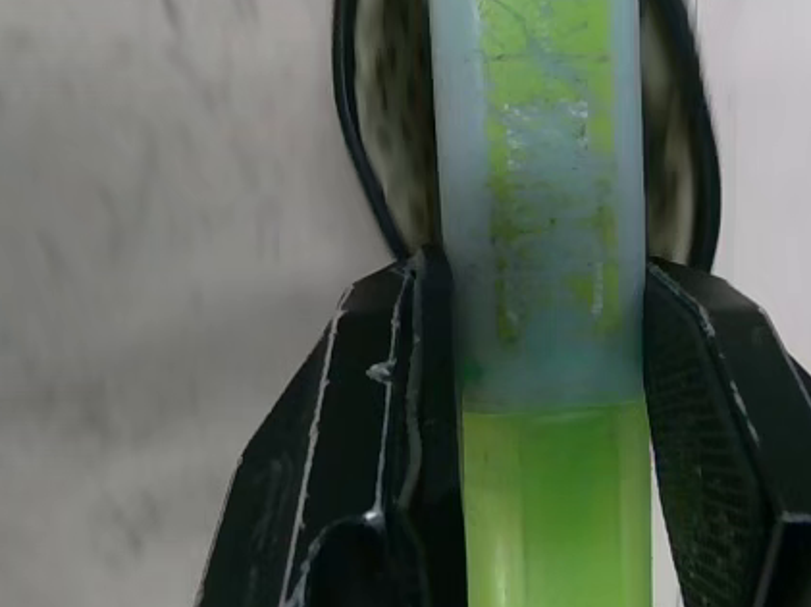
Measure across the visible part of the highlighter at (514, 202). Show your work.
True span ≈ 2.4 cm
Endpoints: (440, 205), (644, 197)
Apparent span = sqrt((644 - 440)^2 + (205 - 197)^2) = 204 px
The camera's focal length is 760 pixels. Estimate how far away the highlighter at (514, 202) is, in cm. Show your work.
Depth = focal length * true span / apparent span = 760 * 2.4 / 204 = 8.9 cm
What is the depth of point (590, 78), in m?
0.09
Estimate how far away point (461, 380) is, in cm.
9.1
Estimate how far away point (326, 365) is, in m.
0.07
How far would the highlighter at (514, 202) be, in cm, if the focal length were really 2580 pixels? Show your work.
Depth = focal length * true span / apparent span = 2580 * 2.4 / 204 = 30.4 cm
